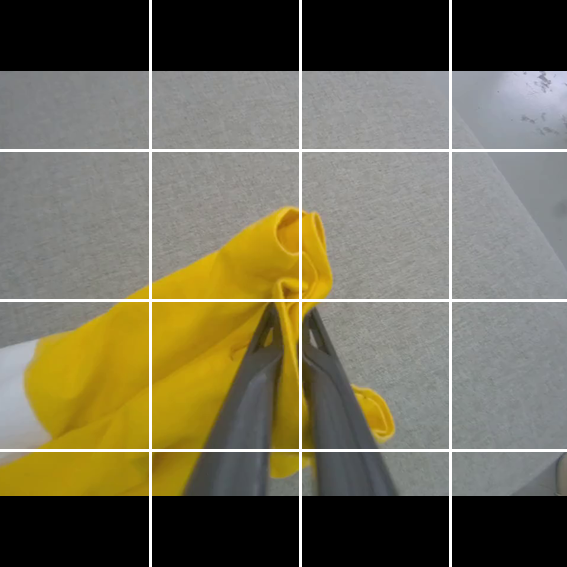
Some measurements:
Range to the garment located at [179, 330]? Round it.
12 cm.
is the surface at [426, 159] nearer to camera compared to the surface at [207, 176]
No.
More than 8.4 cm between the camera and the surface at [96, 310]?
Yes.
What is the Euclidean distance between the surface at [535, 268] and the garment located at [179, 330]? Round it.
22 cm.
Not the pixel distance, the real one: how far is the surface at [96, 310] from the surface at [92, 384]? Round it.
4 cm.
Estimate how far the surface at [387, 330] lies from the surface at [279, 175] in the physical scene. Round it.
11 cm.
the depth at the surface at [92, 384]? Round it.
12 cm.
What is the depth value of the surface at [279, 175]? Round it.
18 cm.
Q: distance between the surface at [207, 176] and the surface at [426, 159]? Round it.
15 cm.
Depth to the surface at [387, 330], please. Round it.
17 cm.
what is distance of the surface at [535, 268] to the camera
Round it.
19 cm.
